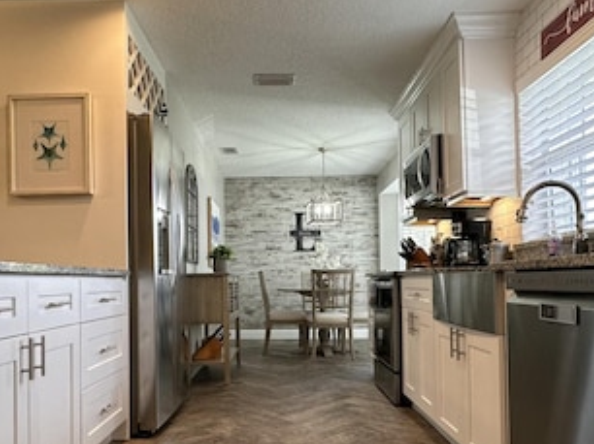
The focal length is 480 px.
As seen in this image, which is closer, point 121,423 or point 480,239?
point 121,423

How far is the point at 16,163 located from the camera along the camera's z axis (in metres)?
2.77

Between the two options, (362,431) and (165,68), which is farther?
(165,68)

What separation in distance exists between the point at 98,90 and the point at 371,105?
262cm

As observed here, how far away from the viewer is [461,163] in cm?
311

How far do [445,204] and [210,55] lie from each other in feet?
6.48

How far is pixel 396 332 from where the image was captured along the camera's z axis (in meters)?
3.22

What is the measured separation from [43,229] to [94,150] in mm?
548

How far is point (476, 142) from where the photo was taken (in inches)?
122

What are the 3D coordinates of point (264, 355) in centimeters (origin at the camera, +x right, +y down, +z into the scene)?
(-37, 153, 532)

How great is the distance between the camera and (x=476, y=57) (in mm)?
3153

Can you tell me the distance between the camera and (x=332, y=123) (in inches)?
204

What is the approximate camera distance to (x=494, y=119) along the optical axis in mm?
3125

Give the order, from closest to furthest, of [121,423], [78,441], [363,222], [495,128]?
1. [78,441]
2. [121,423]
3. [495,128]
4. [363,222]

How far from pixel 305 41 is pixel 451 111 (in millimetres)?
1075

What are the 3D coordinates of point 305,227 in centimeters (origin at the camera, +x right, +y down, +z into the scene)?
(12, 13, 743)

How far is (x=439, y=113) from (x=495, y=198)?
2.30ft

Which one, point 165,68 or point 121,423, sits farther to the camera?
point 165,68

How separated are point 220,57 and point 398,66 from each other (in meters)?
1.33

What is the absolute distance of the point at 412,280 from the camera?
2923 mm

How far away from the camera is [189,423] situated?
2742mm

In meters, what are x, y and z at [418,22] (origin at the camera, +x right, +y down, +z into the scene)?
(0.74, -1.21, 3.17)

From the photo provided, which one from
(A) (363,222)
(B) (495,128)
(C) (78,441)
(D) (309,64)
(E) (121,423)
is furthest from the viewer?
(A) (363,222)
